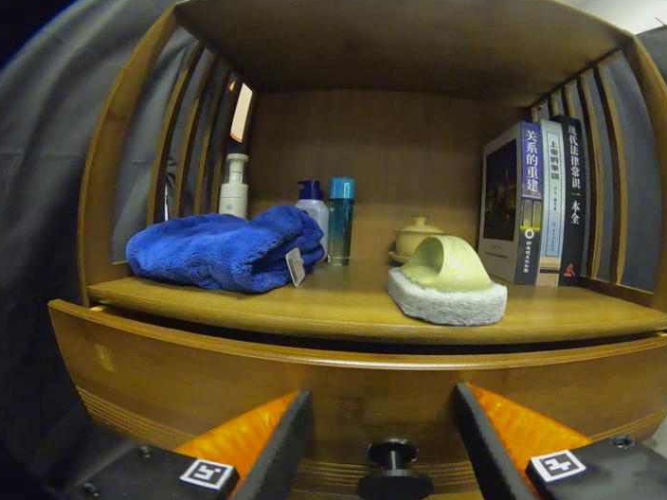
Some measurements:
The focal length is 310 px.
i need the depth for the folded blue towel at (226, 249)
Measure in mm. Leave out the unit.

242

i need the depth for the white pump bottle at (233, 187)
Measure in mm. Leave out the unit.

482

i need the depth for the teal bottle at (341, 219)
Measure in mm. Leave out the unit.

486

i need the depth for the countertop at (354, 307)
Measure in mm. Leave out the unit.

239

